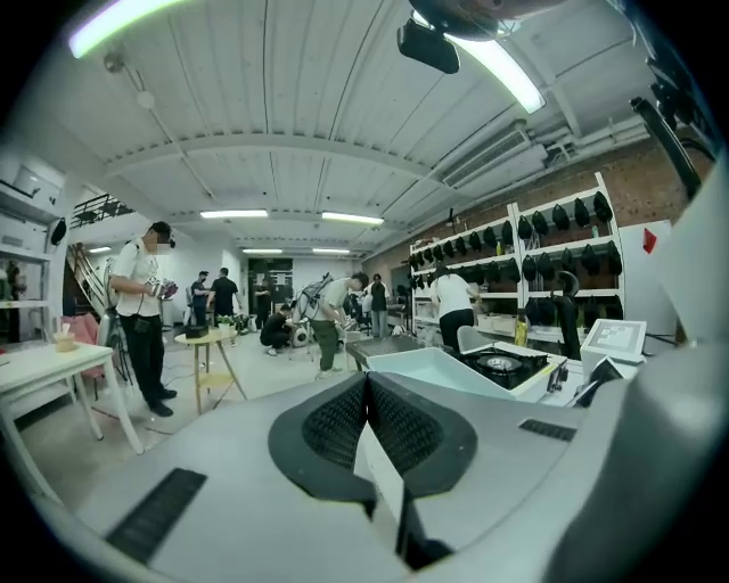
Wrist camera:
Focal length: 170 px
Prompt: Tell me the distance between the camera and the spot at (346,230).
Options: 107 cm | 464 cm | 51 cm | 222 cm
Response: 464 cm

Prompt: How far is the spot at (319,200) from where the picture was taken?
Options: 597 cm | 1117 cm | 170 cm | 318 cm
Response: 318 cm

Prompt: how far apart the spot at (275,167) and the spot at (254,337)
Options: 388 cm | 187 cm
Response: 388 cm

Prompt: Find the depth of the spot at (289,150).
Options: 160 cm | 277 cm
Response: 160 cm

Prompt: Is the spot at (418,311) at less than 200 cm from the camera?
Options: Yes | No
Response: No

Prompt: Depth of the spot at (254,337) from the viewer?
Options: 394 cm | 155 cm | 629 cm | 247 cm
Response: 394 cm

